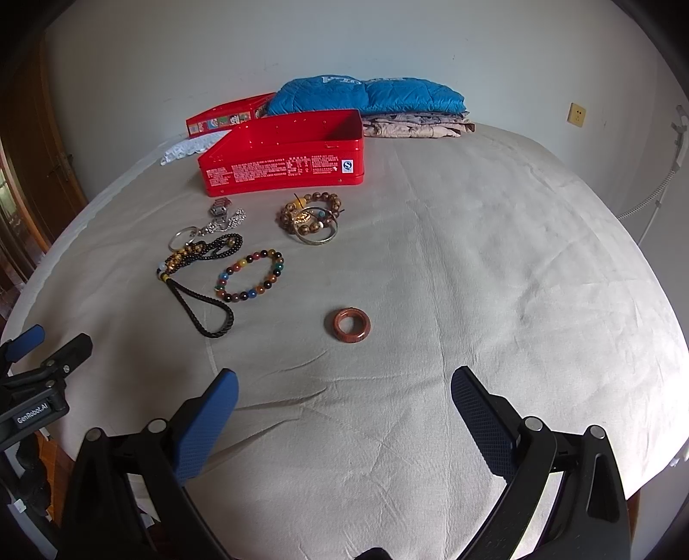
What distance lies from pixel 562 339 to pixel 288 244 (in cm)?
29.7

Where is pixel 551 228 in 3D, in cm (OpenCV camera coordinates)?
(30.8, -9.7, 29.4)

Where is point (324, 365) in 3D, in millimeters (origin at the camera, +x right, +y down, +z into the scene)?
(-14, 52, 186)

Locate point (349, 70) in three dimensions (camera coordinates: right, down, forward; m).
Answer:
(0.018, -0.715, 0.627)

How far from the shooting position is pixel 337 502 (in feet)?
0.41

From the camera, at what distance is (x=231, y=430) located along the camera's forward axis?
153mm

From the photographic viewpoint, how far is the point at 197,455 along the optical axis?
62 millimetres

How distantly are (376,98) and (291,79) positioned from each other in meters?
0.41

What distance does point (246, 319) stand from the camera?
213mm

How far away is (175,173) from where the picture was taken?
469 millimetres

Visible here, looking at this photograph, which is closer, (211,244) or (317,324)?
(317,324)

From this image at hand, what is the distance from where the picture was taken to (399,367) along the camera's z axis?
183mm

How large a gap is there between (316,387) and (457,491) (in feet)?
0.40

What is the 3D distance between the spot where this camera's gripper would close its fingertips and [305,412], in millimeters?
62

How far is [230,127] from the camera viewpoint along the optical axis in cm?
57.9

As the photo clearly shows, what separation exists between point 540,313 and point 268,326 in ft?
0.83

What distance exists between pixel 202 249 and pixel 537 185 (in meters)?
0.58

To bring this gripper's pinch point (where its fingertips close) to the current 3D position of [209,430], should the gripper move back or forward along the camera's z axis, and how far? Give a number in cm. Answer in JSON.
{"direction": "back", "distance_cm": 5.6}

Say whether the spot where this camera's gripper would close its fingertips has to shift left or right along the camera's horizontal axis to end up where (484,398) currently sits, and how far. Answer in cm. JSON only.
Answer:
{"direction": "right", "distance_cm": 4.7}

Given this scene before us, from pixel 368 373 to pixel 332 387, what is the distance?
27mm

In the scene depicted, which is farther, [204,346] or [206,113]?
[206,113]

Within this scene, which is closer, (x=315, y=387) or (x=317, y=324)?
(x=315, y=387)

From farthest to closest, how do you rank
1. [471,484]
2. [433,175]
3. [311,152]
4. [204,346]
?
1. [433,175]
2. [311,152]
3. [204,346]
4. [471,484]

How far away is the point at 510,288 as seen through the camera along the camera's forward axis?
0.23m

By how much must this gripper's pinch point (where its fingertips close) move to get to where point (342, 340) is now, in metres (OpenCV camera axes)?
(-0.002, -0.001, 0.069)

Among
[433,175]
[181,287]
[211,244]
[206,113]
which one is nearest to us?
[181,287]

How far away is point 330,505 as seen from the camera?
0.403 feet
